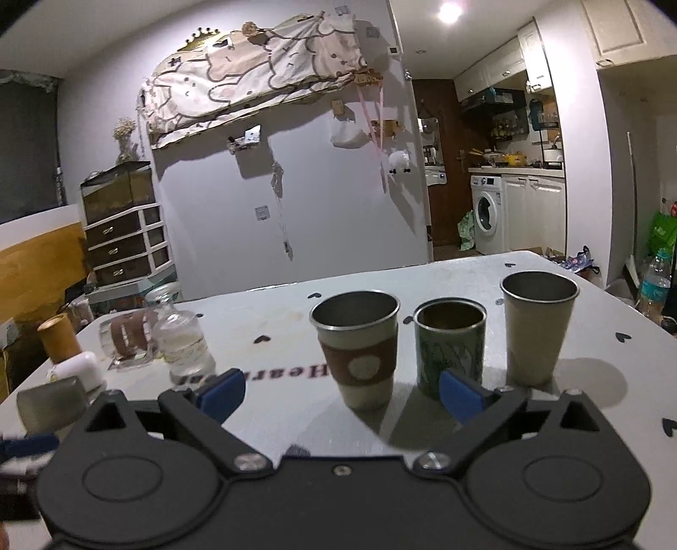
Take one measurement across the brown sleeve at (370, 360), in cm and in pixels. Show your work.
Real span ≈ 6.3 cm
Edges: (328, 365), (396, 358)
Apparent span = √((396 - 328)² + (365 - 358)²) = 68 px
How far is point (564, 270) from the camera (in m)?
0.528
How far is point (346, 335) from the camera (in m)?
0.258
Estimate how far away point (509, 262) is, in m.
0.613
